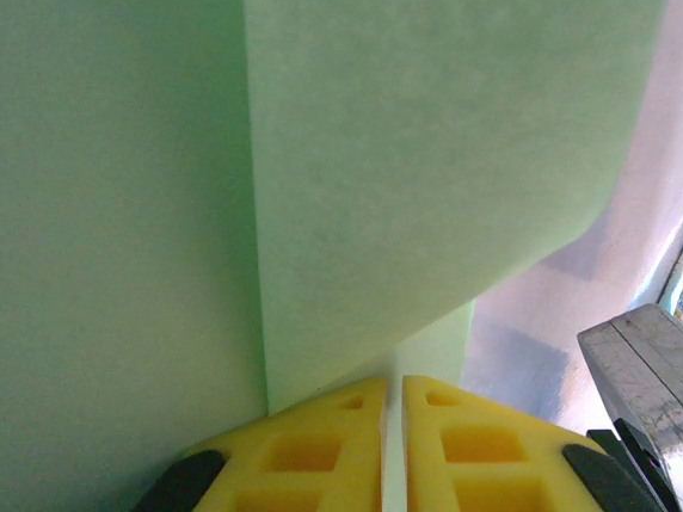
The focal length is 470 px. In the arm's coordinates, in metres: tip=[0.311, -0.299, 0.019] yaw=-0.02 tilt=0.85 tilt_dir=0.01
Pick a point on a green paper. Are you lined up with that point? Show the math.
Green paper: pixel (447, 87)
Going straight down, the gripper lands at: (374, 389)
Error right in the image ≈ 0.019 m
Error up in the image ≈ 0.058 m
Image right, in the arm's axes = (cos(yaw), sin(yaw)) = (cos(-0.02), sin(-0.02)) = (1.000, -0.020)
Image up, in the arm's axes = (-sin(yaw), cos(yaw)) = (0.020, 1.000)
Move = error right · image right + error up · image up = 0.019 · (1.000, -0.020) + 0.058 · (0.020, 1.000) = (0.020, 0.058) m
Target = tip + move = (0.311, -0.299) + (0.020, 0.058) = (0.331, -0.241) m
Distance to move = √(0.020² + 0.058²) = 0.061 m
Lined up (within 0.02 m)? 0.061 ≥ 0.02, so no
